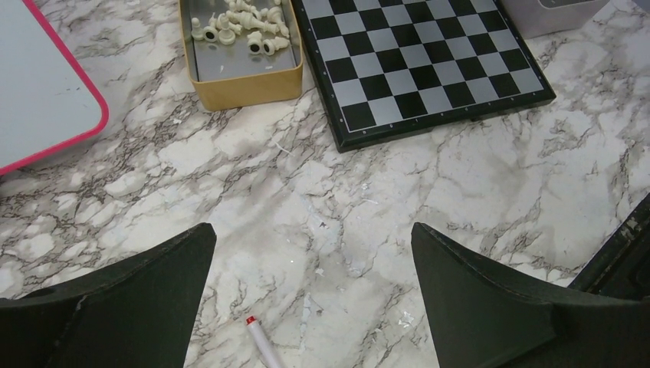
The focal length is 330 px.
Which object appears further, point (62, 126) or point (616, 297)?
point (616, 297)

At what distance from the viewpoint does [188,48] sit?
353mm

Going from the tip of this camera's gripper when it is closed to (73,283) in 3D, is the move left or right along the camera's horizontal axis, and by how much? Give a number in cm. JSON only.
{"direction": "left", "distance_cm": 5.6}

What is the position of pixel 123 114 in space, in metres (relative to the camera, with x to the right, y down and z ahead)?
(-0.223, -0.080, 0.357)

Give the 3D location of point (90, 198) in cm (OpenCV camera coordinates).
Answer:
(-23.5, 1.1, 32.5)

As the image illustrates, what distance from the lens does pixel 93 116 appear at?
0.309m

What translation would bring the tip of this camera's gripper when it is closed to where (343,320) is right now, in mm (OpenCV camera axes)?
(21, 106, 162)

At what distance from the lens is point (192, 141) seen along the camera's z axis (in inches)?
13.97

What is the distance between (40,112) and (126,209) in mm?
110

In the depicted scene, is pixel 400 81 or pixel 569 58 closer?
pixel 400 81

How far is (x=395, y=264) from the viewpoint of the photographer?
333 mm

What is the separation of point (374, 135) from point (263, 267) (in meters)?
0.179

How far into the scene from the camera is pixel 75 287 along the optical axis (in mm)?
78

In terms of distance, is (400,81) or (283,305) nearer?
(283,305)

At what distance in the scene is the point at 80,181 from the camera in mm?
329

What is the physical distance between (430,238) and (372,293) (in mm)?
216

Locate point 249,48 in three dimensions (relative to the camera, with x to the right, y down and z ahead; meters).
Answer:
(-0.092, -0.164, 0.388)

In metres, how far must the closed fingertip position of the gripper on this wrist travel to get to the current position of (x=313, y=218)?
0.192

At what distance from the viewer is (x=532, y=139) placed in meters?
0.398

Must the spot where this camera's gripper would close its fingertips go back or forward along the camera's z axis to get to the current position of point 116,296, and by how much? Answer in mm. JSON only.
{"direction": "back", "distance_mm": 70}

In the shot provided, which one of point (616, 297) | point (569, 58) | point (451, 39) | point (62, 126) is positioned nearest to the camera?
point (62, 126)

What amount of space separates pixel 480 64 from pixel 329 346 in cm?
36.7

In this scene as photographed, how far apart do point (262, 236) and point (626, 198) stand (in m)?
0.421

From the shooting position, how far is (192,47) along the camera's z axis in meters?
0.386

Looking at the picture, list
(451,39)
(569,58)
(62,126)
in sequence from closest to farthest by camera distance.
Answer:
(62,126) → (451,39) → (569,58)

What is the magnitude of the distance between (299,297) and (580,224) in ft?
1.057

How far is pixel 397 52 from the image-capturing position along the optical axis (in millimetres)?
399
